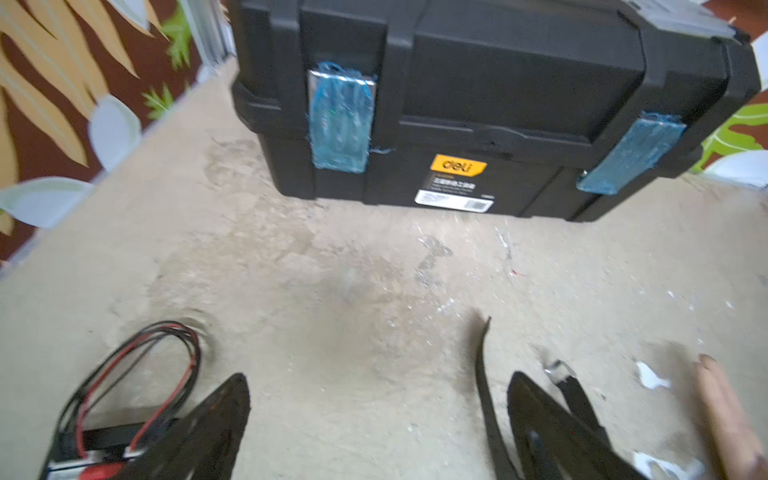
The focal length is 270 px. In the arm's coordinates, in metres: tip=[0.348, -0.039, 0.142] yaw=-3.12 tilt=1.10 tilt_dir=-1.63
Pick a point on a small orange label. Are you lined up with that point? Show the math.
Small orange label: at (457, 166)
Where the gripper would land, going straight down: (354, 416)
Offset right in the image ≈ 0.082 m
Offset up in the image ≈ 0.182 m
Image right, in the arm's axes = (cos(yaw), sin(yaw)) = (cos(-3.12), sin(-3.12)) = (-1.000, -0.022)
Image up, in the arm's axes = (-sin(yaw), cos(yaw)) = (0.022, -1.000)
Move = offset right · image right + offset up · image up = 0.082 · (-1.000, -0.022) + 0.182 · (0.022, -1.000) = (-0.078, -0.184) m
Goal = tip + move = (0.348, -0.039) + (-0.078, -0.184) = (0.270, -0.223) m
Length of the move = √((-0.078)² + (-0.184)²) = 0.200 m
Lined up (within 0.02 m)? 0.200 ≥ 0.02, so no
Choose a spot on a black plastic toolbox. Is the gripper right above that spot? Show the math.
Black plastic toolbox: at (519, 83)
Where the gripper would land, going straight down: (354, 416)
Offset right in the image ≈ 0.098 m
Offset up in the image ≈ 0.180 m
Image right, in the arm's axes = (cos(yaw), sin(yaw)) = (cos(-3.12), sin(-3.12)) = (-1.000, -0.022)
Image up, in the arm's axes = (-sin(yaw), cos(yaw)) = (0.022, -1.000)
Move = offset right · image right + offset up · image up = 0.098 · (-1.000, -0.022) + 0.180 · (0.022, -1.000) = (-0.094, -0.182) m
Goal = tip + move = (0.348, -0.039) + (-0.094, -0.182) = (0.254, -0.221) m
Length of the move = √((-0.094)² + (-0.182)²) = 0.205 m
Lined up (within 0.02 m)? 0.205 ≥ 0.02, so no
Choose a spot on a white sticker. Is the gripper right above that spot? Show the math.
White sticker: at (455, 201)
Where the gripper would land, going straight down: (354, 416)
Offset right in the image ≈ 0.098 m
Offset up in the image ≈ 0.185 m
Image right, in the arm's axes = (cos(yaw), sin(yaw)) = (cos(-3.12), sin(-3.12)) = (-1.000, -0.022)
Image up, in the arm's axes = (-sin(yaw), cos(yaw)) = (0.022, -1.000)
Move = offset right · image right + offset up · image up = 0.098 · (-1.000, -0.022) + 0.185 · (0.022, -1.000) = (-0.094, -0.187) m
Goal = tip + move = (0.348, -0.039) + (-0.094, -0.187) = (0.254, -0.226) m
Length of the move = √((-0.094)² + (-0.187)²) = 0.209 m
Lined up (within 0.02 m)? 0.209 ≥ 0.02, so no
